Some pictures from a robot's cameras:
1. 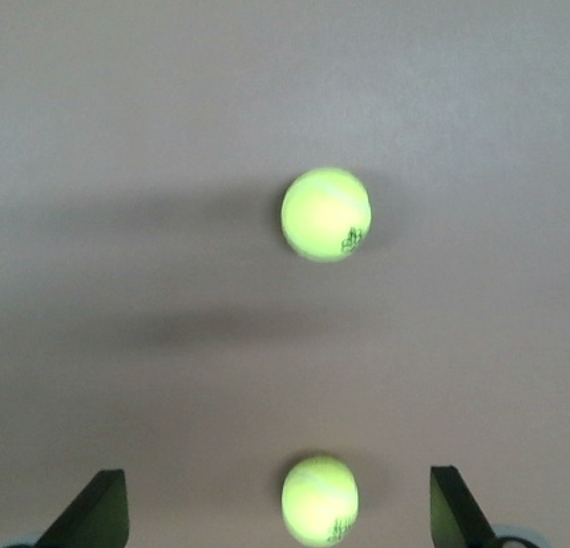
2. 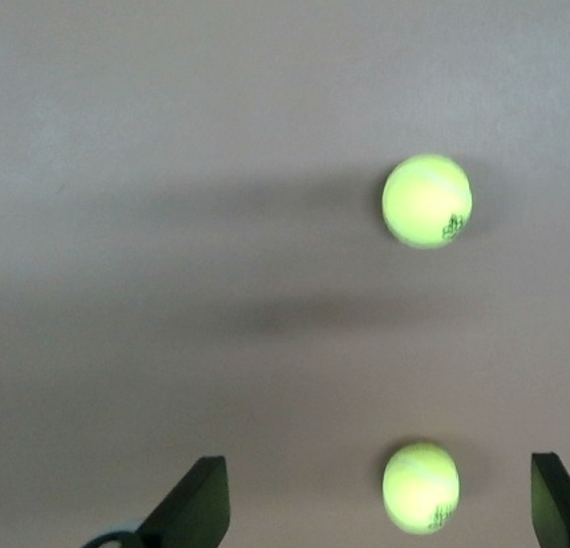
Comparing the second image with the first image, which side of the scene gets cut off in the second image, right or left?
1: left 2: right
2
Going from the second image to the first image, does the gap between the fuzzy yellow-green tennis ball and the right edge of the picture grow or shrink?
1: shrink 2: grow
2
